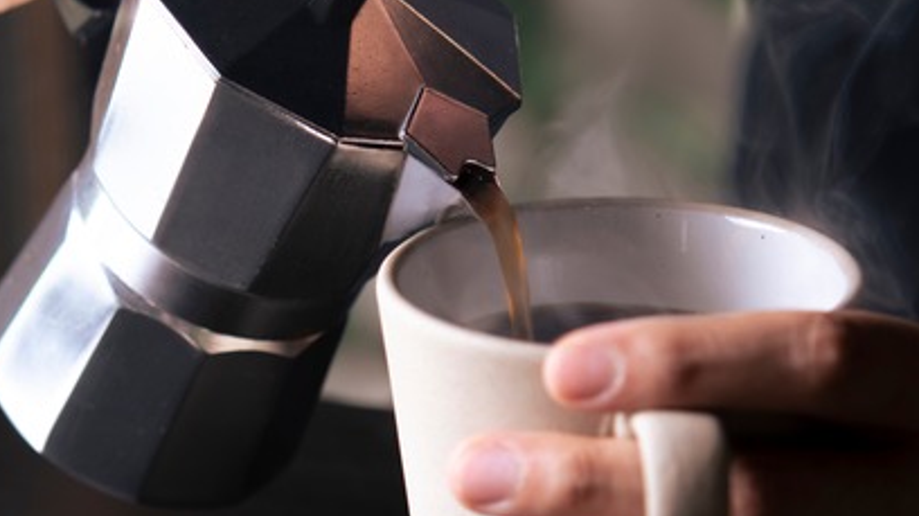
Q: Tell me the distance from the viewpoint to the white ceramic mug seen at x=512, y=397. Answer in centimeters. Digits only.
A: 53.0
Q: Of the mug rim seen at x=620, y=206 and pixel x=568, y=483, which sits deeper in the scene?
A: mug rim seen at x=620, y=206
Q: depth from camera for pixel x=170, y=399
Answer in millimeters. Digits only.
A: 628
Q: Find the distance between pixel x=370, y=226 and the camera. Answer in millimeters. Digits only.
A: 587
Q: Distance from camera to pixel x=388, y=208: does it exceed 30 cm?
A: Yes
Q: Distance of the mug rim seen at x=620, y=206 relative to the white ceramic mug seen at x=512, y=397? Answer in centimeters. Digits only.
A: 7.6
